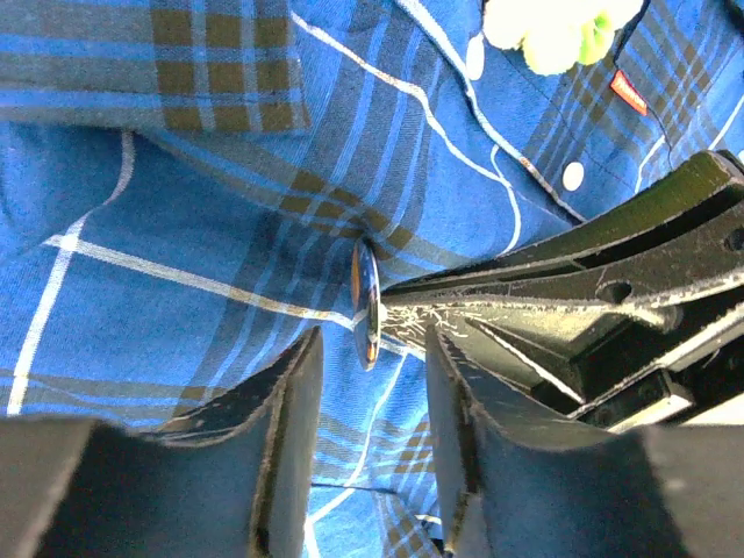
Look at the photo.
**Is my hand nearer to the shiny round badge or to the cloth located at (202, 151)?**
shiny round badge

